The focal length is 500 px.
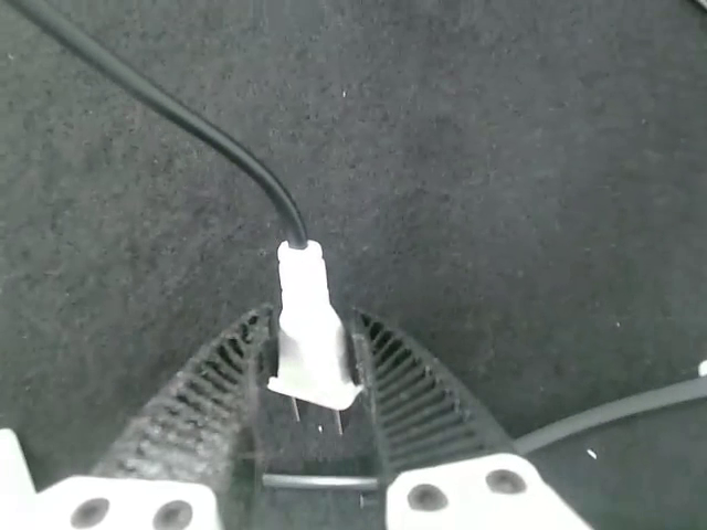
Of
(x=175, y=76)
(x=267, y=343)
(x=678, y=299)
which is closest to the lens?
(x=267, y=343)

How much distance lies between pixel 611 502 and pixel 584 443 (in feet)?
0.057

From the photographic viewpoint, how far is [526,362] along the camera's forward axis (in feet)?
0.481

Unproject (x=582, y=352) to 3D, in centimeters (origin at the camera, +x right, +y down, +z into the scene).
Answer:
(6.8, 2.8, 14.5)

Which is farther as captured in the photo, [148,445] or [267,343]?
[267,343]

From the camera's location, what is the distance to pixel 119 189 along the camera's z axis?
167 millimetres

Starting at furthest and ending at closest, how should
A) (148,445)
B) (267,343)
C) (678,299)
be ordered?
1. (678,299)
2. (267,343)
3. (148,445)

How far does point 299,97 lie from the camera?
163mm

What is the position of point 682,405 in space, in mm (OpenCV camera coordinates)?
(94, 42, 141)

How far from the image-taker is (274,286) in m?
0.158

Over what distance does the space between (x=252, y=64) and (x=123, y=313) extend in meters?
0.091

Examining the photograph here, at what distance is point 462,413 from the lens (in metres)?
0.090

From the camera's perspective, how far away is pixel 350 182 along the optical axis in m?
0.158

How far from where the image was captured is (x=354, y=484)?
0.148 metres

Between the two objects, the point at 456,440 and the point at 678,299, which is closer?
the point at 456,440

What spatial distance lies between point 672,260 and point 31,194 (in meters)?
0.203

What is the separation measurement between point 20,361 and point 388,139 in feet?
0.457

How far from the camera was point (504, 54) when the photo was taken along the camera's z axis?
0.157m

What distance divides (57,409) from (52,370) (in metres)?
0.012

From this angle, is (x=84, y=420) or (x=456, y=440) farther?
(x=84, y=420)

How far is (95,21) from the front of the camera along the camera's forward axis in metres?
0.174

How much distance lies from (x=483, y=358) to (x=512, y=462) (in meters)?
0.070

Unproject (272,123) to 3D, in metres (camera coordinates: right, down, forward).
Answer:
(-0.025, -0.044, 0.163)
